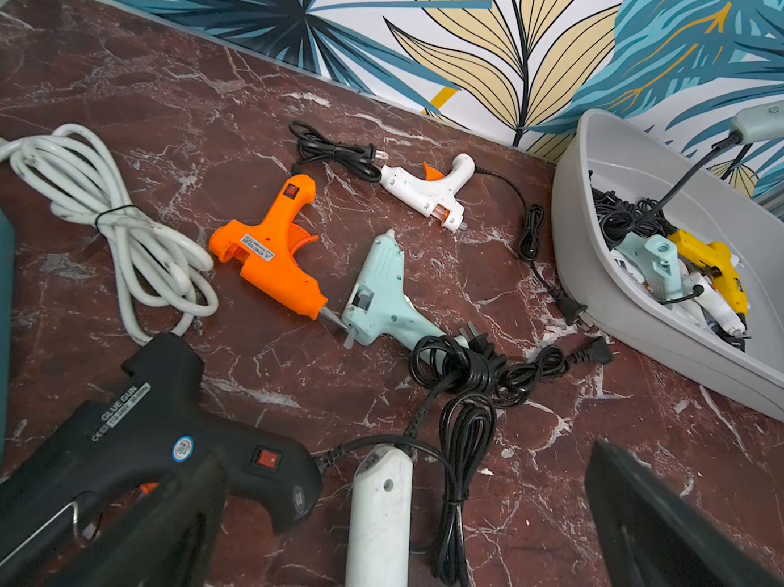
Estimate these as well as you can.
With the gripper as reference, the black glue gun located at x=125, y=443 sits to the left.
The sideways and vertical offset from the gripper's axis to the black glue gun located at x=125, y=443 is 153 mm left and 96 mm down.
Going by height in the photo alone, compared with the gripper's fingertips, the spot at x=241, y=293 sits higher.
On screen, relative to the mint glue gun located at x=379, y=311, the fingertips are lower.
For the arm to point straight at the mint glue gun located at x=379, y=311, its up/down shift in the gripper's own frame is 104 mm down.
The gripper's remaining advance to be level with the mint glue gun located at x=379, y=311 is 201 mm.
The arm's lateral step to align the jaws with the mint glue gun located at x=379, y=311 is 23 mm left.
